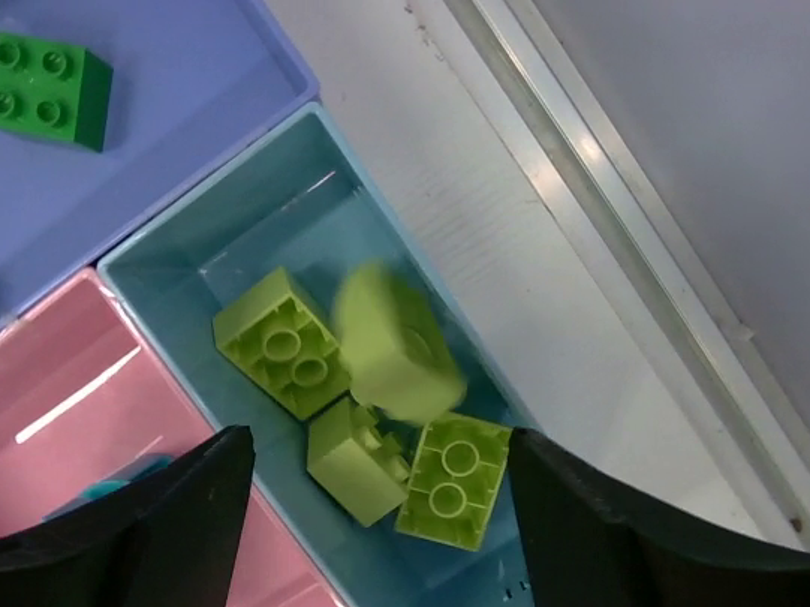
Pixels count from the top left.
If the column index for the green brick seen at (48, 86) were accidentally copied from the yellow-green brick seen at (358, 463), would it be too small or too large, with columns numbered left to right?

Too large.

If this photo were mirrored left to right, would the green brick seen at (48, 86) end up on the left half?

No.

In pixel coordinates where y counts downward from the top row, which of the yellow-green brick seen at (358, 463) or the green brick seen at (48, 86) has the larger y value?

The yellow-green brick.

